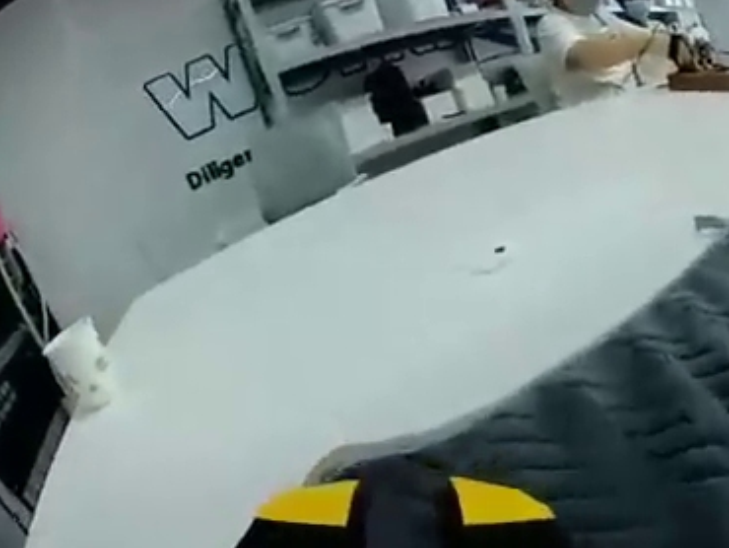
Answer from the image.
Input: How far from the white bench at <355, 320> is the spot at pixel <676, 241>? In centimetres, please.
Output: 25.7 centimetres
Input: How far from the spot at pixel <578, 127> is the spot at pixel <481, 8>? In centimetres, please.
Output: 223.7 centimetres
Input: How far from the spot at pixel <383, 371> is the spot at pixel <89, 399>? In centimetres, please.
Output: 33.1 centimetres
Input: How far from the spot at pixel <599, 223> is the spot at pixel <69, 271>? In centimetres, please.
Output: 256.3 centimetres
